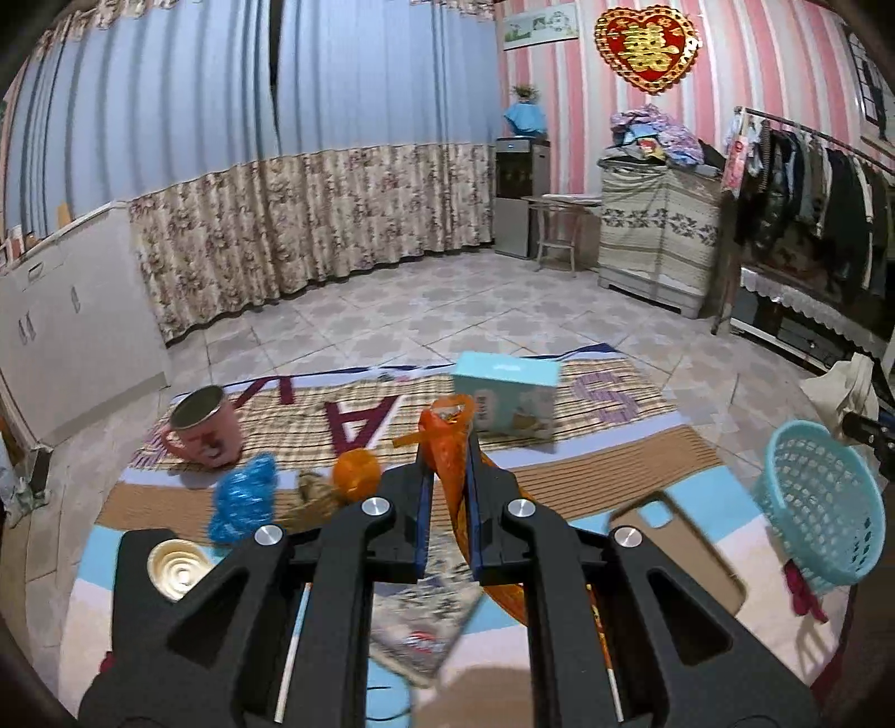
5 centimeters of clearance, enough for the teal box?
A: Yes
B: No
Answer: B: No
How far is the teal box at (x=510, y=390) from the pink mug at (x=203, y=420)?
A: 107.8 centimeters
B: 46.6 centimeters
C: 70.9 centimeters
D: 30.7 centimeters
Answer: D: 30.7 centimeters
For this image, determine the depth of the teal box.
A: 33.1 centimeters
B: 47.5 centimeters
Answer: A: 33.1 centimeters
